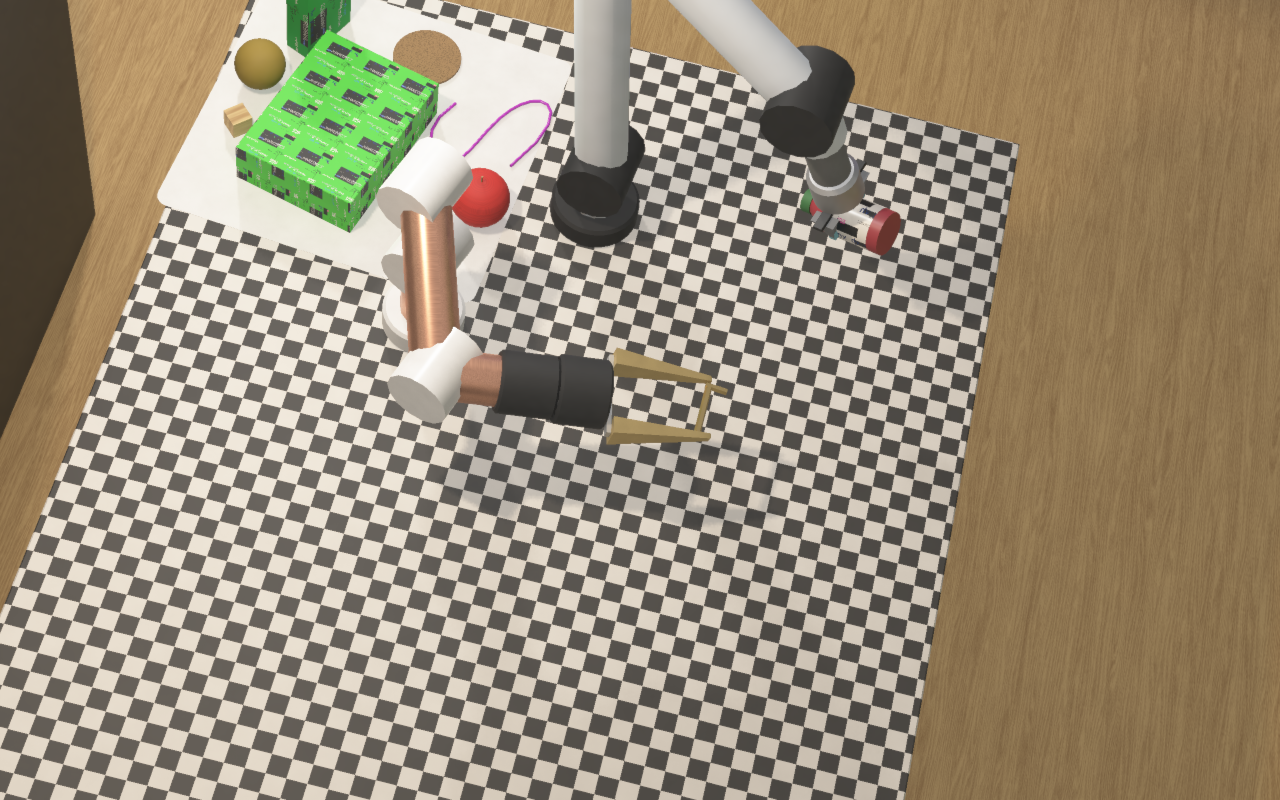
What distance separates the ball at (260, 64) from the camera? It's about 10.4 feet away.
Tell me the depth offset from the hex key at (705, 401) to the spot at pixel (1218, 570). 3.4 feet behind.
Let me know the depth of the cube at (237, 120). The depth is 10.3 feet.
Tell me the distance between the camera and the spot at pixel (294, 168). Looks like 10.1 feet.
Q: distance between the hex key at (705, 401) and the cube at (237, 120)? That's roughly 2.5 feet.
